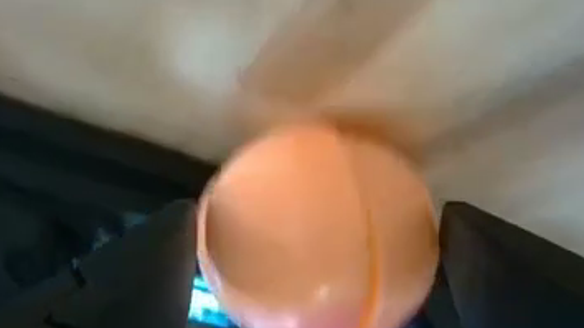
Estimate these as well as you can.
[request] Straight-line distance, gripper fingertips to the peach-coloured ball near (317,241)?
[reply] About 0.5 centimetres.
